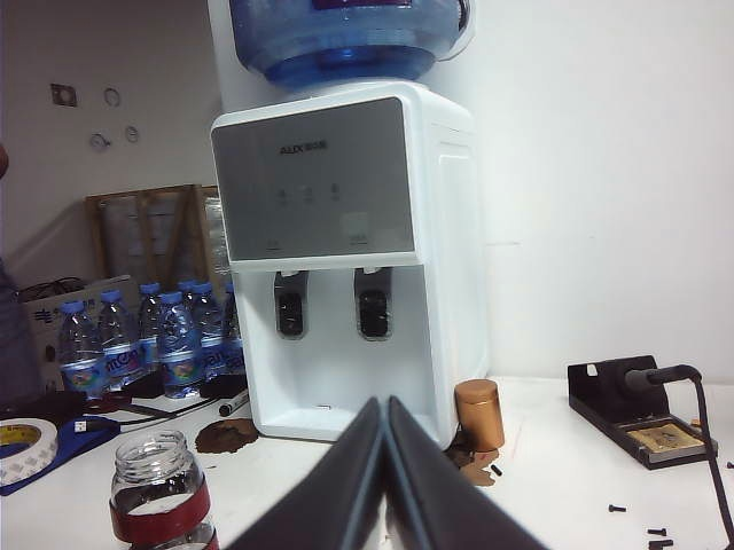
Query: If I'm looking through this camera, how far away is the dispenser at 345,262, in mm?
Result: 546 mm
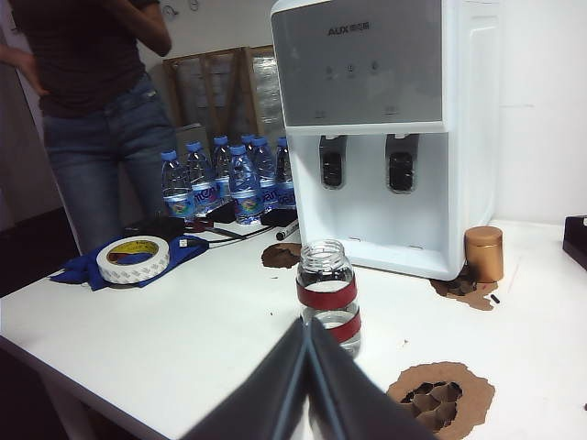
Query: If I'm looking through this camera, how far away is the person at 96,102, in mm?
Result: 1196 mm
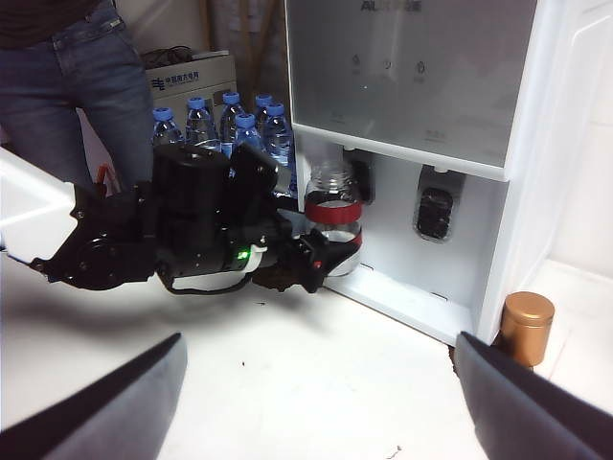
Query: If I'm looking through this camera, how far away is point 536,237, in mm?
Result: 491 mm
